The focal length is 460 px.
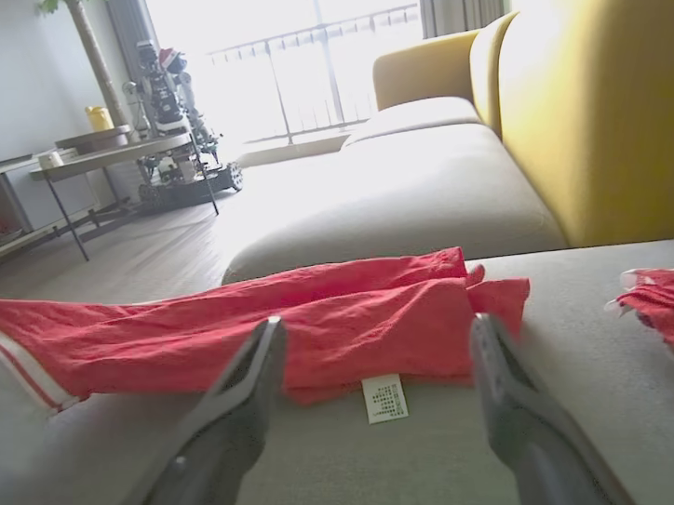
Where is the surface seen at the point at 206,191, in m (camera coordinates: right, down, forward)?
(-0.863, -0.400, 3.174)

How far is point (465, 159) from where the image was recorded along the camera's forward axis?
3.488ft

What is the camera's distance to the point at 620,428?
240 millimetres

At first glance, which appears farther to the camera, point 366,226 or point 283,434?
point 366,226

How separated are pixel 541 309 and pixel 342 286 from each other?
171 mm

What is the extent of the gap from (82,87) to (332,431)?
4.039m

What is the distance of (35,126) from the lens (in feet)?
10.438

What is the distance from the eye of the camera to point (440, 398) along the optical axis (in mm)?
293

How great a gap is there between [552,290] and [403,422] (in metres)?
0.201

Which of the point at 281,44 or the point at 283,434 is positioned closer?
the point at 283,434

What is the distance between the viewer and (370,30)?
385.8 cm

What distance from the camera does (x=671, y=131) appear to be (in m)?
0.531

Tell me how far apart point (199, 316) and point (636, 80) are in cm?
55.4

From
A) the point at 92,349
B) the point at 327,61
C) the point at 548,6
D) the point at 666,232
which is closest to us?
the point at 92,349

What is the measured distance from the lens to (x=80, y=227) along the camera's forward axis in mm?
3214

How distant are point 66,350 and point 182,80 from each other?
3132 millimetres

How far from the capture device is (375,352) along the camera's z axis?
1.016 feet

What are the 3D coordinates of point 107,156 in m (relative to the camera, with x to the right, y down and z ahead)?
(-1.184, -0.490, 2.514)

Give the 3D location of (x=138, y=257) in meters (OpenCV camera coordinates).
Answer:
(-0.957, 0.028, 2.303)

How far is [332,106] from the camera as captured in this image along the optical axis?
162.73 inches

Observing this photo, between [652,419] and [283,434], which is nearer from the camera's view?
[652,419]

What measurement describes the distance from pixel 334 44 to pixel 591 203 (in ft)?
12.281

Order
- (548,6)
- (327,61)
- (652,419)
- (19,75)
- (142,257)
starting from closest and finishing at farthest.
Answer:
(652,419) < (548,6) < (142,257) < (19,75) < (327,61)
